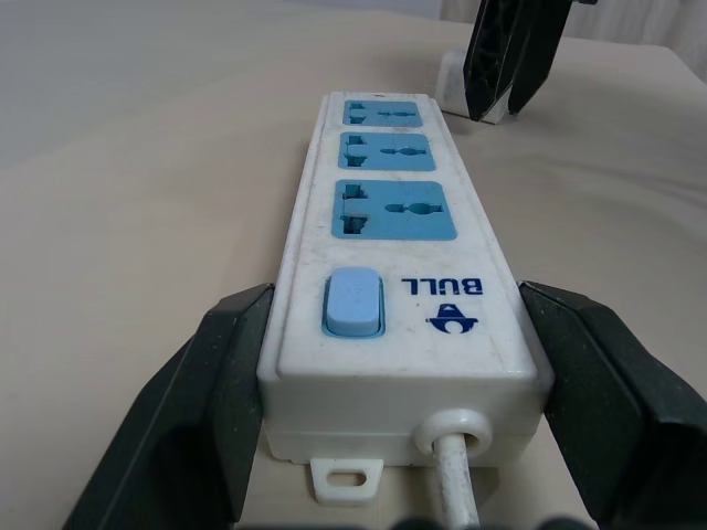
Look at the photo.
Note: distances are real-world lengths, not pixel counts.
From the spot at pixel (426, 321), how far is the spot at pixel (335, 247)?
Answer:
3.2 centimeters
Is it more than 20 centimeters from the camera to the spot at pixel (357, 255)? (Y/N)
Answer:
N
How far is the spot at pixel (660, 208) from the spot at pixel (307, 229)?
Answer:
18.2 centimeters
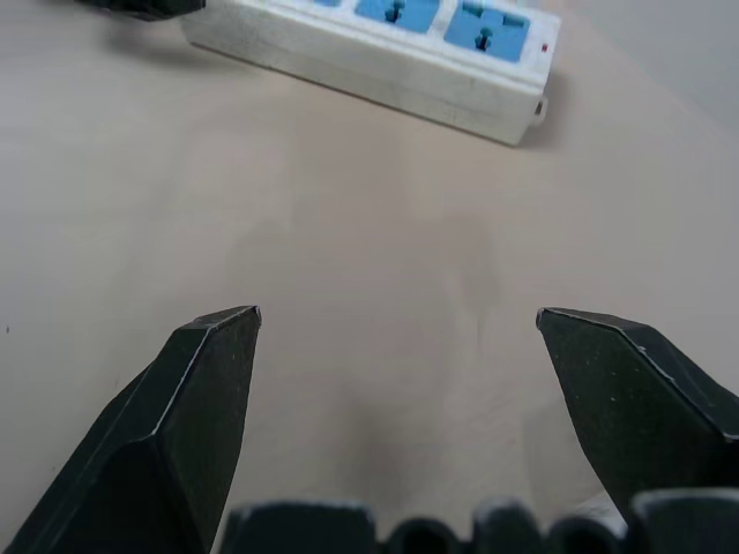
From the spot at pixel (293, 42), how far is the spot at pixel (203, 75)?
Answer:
4.9 centimeters
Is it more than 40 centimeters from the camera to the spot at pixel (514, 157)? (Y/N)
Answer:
N
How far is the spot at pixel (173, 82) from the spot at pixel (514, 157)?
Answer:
17.0 centimeters
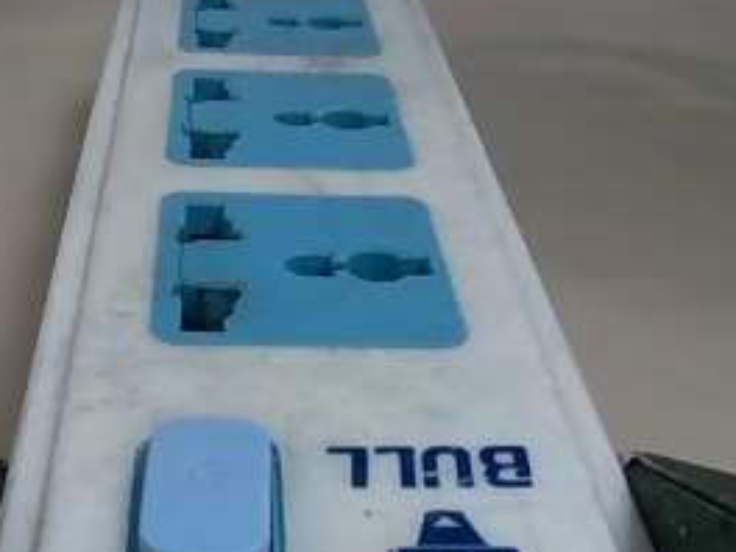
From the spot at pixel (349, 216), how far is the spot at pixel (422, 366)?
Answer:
3.1 centimeters
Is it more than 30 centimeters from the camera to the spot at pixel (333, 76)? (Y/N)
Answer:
N
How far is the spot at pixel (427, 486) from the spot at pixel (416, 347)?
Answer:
2.1 centimeters
